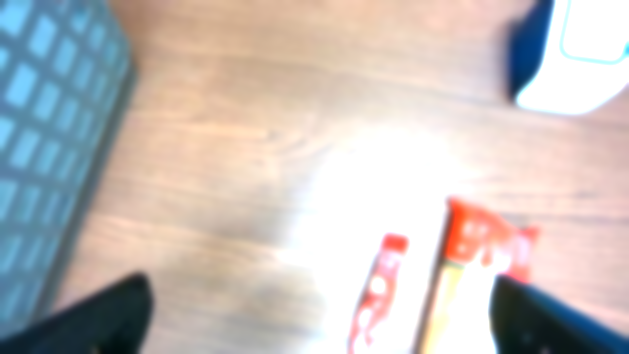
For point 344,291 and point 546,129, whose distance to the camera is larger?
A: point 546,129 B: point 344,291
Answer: A
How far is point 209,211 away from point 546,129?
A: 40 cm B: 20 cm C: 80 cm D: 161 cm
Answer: A
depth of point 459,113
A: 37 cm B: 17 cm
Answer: A
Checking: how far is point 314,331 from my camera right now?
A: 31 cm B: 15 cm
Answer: A
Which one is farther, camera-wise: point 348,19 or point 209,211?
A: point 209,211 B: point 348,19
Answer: B
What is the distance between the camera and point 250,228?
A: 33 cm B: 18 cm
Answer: A
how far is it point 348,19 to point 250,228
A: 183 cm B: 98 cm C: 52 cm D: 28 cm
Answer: D
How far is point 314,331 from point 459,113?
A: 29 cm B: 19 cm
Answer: A
